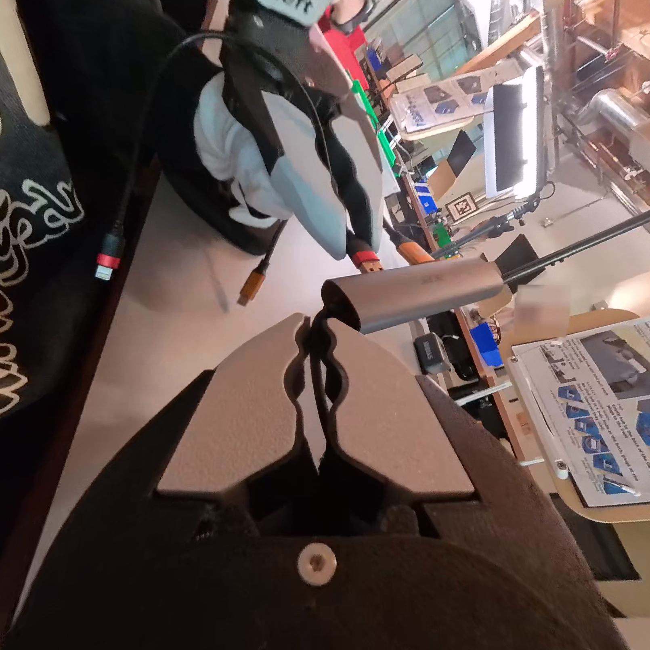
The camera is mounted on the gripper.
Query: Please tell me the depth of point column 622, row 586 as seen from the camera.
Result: approximately 4175 mm
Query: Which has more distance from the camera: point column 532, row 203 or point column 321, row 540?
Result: point column 532, row 203
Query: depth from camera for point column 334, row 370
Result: approximately 98 mm
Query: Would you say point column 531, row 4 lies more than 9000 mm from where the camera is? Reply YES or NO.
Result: NO
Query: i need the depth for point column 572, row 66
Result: approximately 4526 mm
